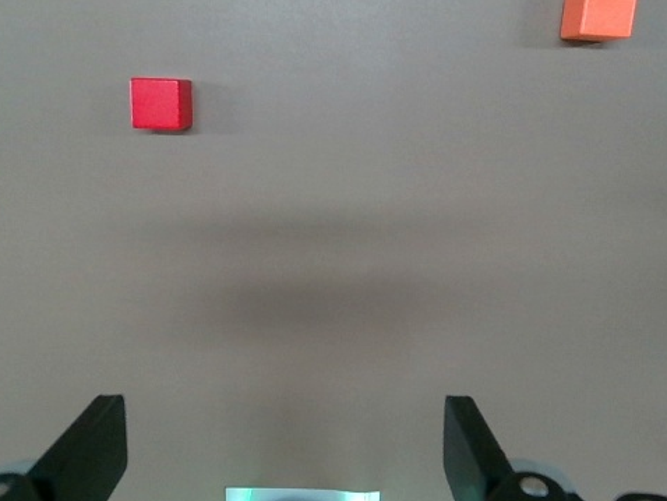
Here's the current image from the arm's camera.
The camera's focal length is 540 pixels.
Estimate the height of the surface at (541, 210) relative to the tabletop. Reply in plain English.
Relative to the tabletop, the height of the surface at (541, 210) is 0.0 cm.
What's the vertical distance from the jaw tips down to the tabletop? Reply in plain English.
The fingertips are 43.9 cm off the tabletop.
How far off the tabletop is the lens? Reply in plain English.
The camera is 58.7 cm above the tabletop.
